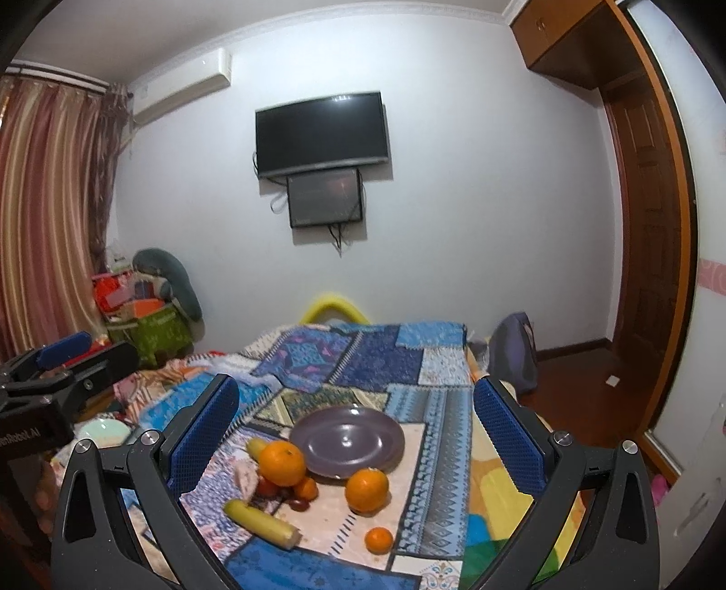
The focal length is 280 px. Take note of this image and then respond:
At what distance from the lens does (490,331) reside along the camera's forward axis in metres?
1.587

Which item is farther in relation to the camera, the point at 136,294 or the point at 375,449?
the point at 136,294

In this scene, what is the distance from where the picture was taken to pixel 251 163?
1.437 meters

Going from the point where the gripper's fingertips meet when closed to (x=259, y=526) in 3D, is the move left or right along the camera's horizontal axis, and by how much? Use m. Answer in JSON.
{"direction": "left", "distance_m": 0.117}

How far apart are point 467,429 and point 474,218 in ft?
4.267

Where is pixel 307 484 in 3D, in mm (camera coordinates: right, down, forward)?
(-65, 254, 325)

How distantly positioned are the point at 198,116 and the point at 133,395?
171.1 cm

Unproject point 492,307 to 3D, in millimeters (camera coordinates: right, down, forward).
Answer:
(825, 40, 1547)

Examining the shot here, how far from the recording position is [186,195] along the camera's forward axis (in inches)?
59.12

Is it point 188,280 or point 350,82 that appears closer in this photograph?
point 350,82

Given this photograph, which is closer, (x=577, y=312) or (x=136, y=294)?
(x=136, y=294)

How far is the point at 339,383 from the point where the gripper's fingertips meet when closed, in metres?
0.547

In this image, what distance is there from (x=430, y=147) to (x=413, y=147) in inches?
3.84

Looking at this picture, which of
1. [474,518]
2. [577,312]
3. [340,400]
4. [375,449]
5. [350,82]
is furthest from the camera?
[577,312]

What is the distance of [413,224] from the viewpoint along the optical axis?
1.469 meters

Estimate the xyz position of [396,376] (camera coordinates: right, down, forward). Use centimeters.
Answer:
(10.1, 18.2, 65.6)

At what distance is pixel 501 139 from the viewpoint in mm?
1292

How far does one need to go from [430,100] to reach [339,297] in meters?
1.289

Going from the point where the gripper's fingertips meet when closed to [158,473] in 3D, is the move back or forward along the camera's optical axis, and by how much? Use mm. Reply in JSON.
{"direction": "back", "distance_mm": 80}

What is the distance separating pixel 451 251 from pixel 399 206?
383mm

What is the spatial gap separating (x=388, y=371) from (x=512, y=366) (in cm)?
101.1

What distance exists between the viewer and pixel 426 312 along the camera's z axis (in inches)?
62.35

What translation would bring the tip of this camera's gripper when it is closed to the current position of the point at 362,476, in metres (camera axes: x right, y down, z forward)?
(0.009, 0.189, 0.181)

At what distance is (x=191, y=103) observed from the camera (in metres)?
1.339

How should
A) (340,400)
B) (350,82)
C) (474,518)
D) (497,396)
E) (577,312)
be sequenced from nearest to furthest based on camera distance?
(497,396), (474,518), (340,400), (350,82), (577,312)

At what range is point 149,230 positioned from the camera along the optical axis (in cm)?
157.0

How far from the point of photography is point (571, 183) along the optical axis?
130.1 cm
